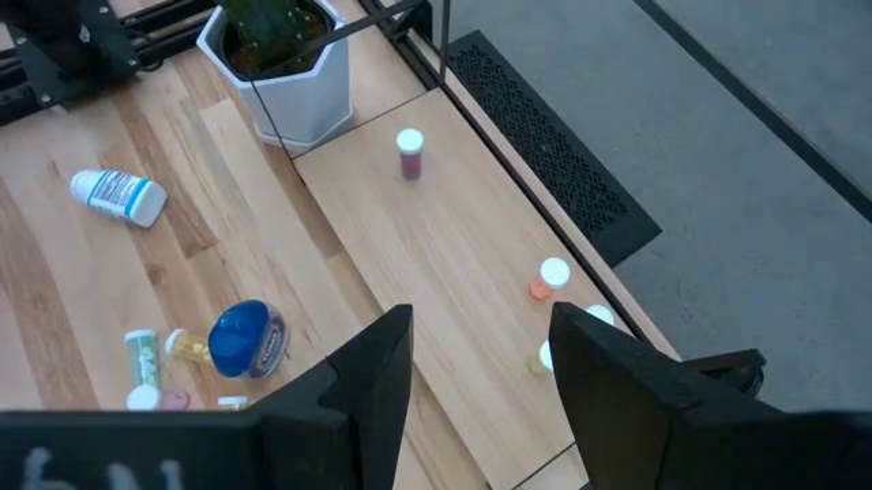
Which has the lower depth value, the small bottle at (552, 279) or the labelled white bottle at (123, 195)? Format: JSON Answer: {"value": "small bottle"}
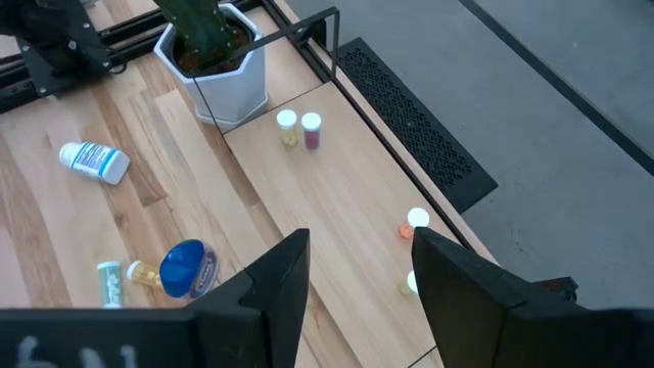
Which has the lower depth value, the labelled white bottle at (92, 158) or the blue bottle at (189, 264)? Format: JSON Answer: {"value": "blue bottle"}
